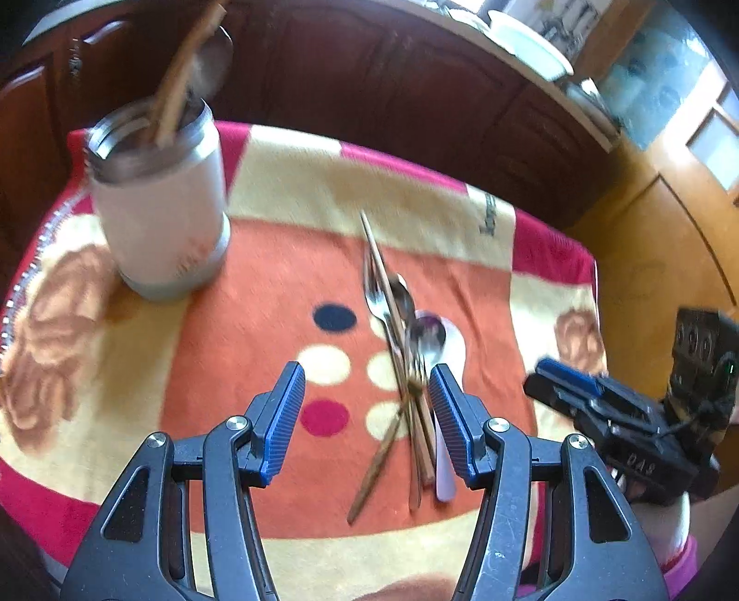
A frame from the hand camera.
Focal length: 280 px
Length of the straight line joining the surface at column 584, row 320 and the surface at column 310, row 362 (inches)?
Somewhere around 16.7 inches.
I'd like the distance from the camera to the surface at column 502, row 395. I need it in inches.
9.9 inches.
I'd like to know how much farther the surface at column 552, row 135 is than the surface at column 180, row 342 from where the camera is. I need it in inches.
22.0 inches more distance.
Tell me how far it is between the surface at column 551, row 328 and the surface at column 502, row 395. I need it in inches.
Roughly 6.3 inches in a straight line.
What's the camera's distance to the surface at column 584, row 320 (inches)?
About 14.2 inches.
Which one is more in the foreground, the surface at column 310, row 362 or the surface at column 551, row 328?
The closer one is the surface at column 310, row 362.
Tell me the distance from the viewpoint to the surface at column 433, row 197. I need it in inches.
About 11.6 inches from the camera.
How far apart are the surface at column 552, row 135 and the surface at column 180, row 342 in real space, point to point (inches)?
About 46.1 inches.
